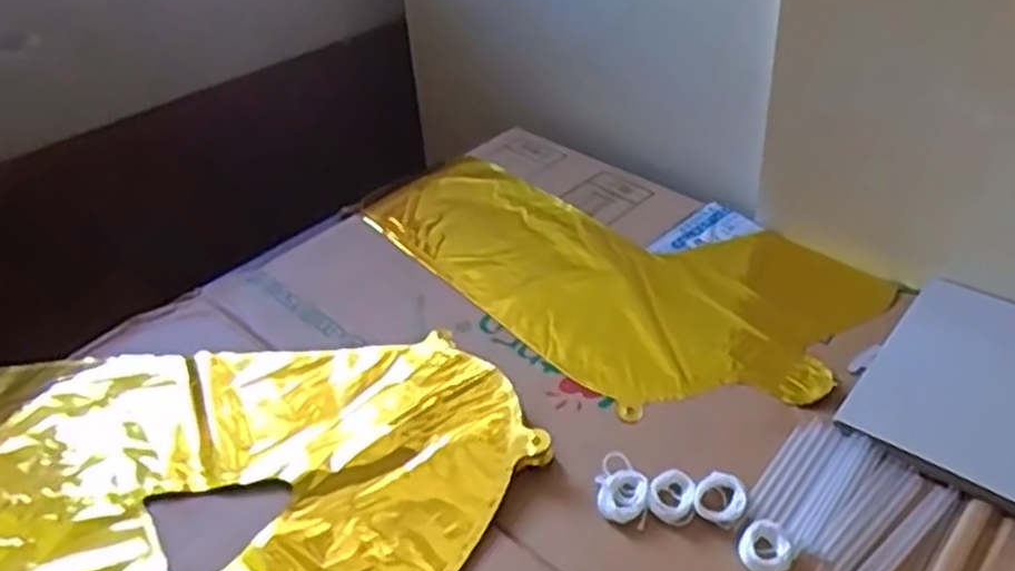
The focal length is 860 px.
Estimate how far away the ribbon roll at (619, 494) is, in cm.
44.6
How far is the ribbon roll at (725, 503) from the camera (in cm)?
44.2
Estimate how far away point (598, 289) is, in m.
0.620
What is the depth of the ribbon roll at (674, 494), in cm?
44.4
